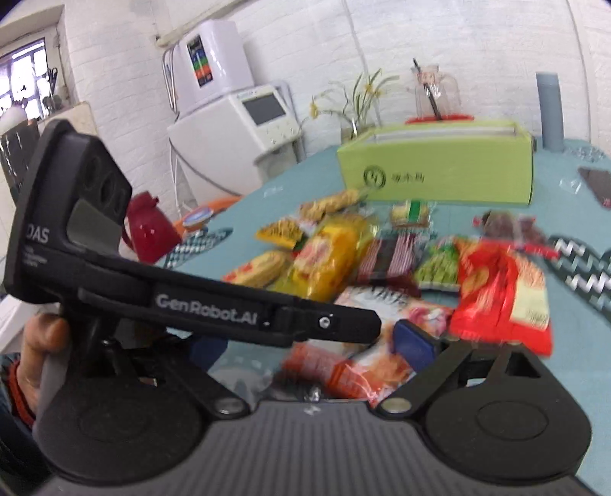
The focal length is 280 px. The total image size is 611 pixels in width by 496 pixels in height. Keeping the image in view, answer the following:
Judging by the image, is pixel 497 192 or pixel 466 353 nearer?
pixel 466 353

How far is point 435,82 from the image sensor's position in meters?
0.575

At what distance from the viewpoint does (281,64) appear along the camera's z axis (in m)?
0.826

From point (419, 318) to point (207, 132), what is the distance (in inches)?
36.32

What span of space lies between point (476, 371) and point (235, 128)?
872mm

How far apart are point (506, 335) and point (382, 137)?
44.9 centimetres

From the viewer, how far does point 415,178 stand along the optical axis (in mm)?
365

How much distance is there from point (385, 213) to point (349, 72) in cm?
62.2

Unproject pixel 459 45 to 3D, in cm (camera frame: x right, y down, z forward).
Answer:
(39.0, -56.4, 53.7)

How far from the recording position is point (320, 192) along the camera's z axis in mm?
535

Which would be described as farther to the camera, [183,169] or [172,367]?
[183,169]

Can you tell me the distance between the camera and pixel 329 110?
0.855 meters

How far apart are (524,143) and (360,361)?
0.317m

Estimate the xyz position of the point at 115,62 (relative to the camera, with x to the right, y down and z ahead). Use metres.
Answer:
(-0.809, -0.778, 0.730)

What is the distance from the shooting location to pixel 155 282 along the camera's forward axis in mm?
84

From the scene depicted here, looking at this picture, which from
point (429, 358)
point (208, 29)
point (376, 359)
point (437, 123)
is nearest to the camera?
point (429, 358)

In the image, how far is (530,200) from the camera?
28.8 cm

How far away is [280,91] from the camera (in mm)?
879

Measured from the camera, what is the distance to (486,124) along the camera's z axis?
38.6 cm

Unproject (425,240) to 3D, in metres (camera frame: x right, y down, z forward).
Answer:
(0.104, -0.013, 0.257)

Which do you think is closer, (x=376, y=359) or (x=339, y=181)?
(x=376, y=359)

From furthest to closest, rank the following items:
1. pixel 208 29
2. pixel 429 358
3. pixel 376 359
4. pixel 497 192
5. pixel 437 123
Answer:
pixel 208 29, pixel 437 123, pixel 497 192, pixel 376 359, pixel 429 358

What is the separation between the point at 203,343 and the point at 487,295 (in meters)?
0.175
